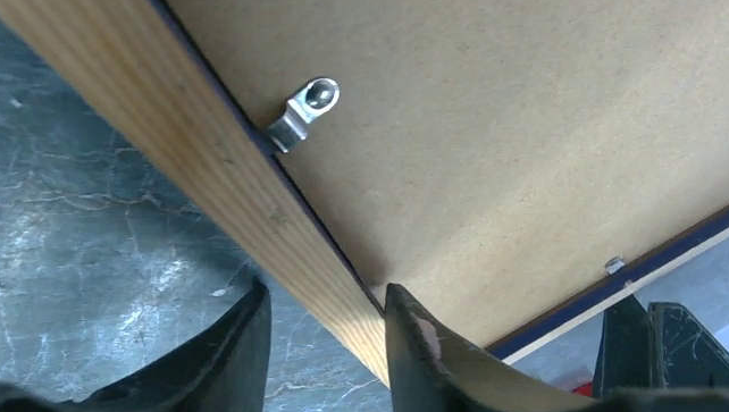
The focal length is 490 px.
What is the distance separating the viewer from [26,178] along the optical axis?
3.44 inches

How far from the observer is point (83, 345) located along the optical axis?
126mm

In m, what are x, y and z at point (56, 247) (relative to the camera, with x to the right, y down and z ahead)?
(-0.066, 0.009, 0.101)

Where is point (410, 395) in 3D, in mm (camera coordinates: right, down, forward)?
(9, 36, 93)

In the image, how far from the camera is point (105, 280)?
0.113m

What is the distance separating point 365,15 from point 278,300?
0.309ft

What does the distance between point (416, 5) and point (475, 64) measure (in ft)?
0.072

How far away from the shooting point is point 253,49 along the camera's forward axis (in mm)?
84

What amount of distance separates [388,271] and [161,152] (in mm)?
88

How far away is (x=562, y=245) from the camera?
0.196 meters

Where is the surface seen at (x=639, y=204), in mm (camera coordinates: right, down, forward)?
(108, 0, 200)

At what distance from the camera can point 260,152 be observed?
0.304 feet

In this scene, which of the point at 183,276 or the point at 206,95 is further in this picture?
the point at 183,276

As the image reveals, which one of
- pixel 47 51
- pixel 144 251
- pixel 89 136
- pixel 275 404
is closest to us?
pixel 47 51

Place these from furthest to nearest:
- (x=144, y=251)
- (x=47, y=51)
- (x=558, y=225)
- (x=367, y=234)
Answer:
(x=558, y=225)
(x=367, y=234)
(x=144, y=251)
(x=47, y=51)

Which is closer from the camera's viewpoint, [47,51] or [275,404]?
[47,51]

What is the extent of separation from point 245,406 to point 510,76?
3.63 inches

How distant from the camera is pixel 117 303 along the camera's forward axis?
0.395 ft

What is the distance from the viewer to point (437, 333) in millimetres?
102

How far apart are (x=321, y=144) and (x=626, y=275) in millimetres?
201

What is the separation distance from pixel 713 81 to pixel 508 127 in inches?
2.96

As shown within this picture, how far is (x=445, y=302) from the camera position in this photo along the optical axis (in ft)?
0.616
